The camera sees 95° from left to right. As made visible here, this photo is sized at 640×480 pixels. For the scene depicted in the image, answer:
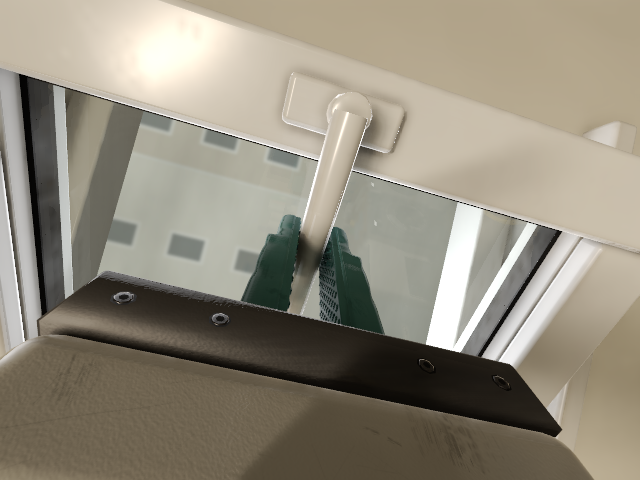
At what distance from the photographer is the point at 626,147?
1.087 feet

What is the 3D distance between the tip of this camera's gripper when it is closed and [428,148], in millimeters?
96

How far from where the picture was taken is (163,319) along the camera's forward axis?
6.1cm

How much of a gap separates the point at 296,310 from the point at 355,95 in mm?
122

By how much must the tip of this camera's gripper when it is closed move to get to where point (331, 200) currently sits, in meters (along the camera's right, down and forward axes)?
(0.012, -0.019, -0.037)

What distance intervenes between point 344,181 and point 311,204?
0.81 inches

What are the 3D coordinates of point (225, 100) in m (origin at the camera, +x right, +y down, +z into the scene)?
(-0.056, -0.083, 0.176)

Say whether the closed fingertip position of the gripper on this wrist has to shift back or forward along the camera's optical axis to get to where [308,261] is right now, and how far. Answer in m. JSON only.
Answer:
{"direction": "back", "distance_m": 0.022}

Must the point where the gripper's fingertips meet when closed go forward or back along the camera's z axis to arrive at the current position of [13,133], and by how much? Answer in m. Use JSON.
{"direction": "forward", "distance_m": 0.020}

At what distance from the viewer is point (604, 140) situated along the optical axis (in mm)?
341

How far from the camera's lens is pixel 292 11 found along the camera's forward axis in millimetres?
322

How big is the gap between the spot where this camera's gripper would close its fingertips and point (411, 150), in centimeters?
8.6

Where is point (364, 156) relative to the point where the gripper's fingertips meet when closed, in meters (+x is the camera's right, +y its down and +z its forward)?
(0.035, -0.053, 0.005)

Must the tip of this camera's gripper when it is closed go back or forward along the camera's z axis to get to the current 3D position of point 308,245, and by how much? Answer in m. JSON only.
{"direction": "back", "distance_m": 0.026}

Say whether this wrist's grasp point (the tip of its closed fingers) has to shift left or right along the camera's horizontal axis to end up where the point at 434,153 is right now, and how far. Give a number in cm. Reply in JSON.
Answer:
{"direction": "right", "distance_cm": 8.0}

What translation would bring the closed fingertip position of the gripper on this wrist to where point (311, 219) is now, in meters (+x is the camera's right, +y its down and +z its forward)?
(0.002, -0.010, -0.032)

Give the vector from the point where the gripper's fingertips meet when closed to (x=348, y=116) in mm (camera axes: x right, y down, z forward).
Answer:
(19, -55, -52)

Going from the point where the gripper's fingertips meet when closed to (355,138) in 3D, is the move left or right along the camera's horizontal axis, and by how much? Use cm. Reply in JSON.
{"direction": "right", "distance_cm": 2.3}

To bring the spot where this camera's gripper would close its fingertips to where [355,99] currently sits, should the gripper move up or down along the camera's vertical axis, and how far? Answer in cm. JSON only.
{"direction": "up", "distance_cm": 6.4}

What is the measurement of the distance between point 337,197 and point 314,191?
1.2 cm
